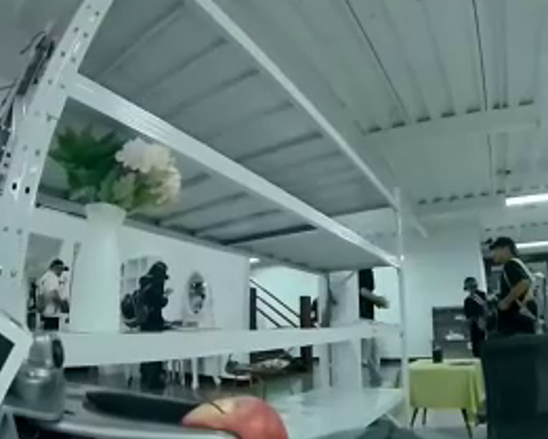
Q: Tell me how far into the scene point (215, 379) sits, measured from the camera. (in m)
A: 3.96 m
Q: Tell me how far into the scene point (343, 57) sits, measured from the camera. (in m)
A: 2.20 m
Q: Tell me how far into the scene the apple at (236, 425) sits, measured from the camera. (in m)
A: 0.17 m
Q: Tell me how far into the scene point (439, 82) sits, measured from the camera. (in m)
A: 2.19 m
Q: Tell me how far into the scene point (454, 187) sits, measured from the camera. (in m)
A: 3.72 m
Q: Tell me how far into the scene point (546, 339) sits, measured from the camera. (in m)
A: 0.70 m
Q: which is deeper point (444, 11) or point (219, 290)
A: point (219, 290)
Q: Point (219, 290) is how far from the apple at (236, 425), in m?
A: 4.28 m
